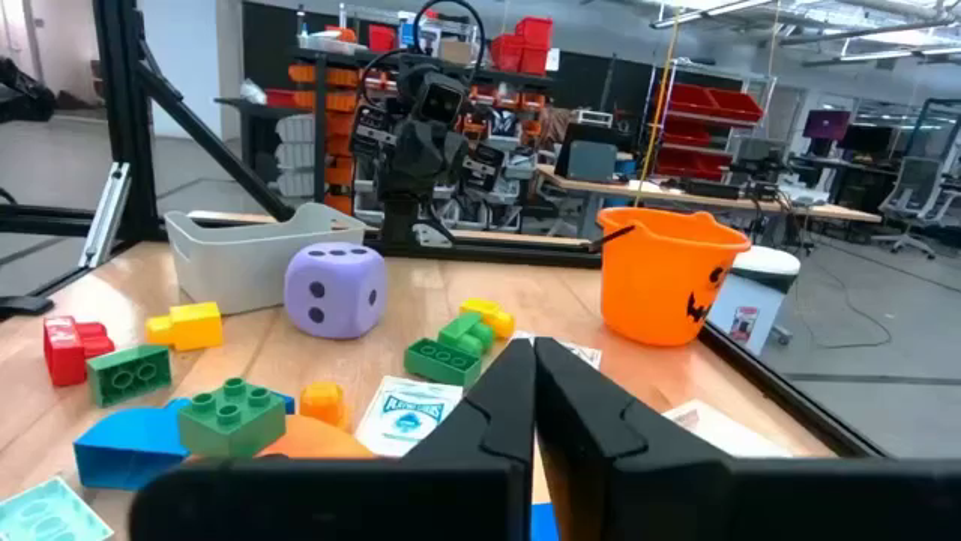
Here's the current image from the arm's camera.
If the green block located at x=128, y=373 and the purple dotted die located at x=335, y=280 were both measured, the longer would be the purple dotted die.
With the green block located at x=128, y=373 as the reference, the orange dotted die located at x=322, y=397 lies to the right in the picture.
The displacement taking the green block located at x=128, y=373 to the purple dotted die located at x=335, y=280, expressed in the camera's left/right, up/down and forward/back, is 125 mm right, 68 mm up and 103 mm forward.
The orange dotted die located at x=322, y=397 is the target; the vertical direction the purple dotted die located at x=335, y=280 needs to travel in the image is down.
